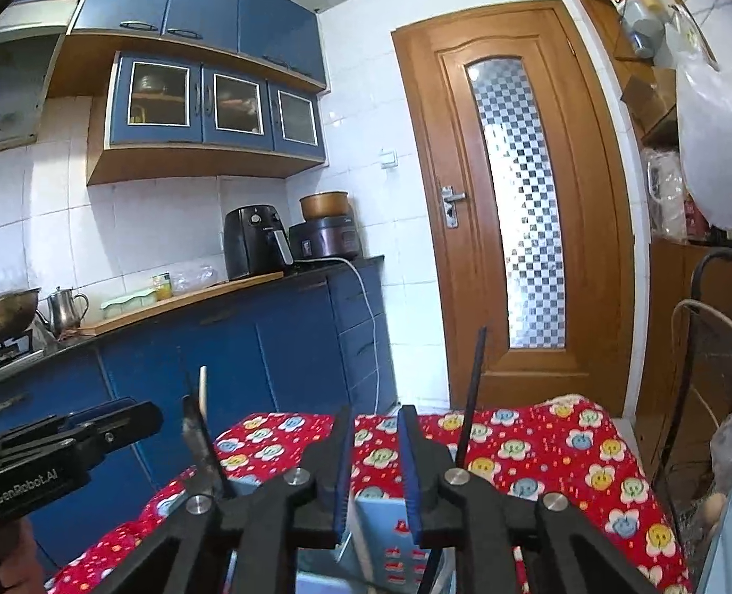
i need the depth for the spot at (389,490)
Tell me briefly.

From the viewpoint of this photo, the spot at (389,490) is 30.2 centimeters away.

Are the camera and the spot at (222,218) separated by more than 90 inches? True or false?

false

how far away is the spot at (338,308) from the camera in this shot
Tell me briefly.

Relative to the camera, the spot at (338,308) sits at a depth of 128.1 centimeters.

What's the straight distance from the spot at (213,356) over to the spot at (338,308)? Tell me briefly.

The spot at (338,308) lies at a distance from the spot at (213,356) of about 58.6 centimeters.

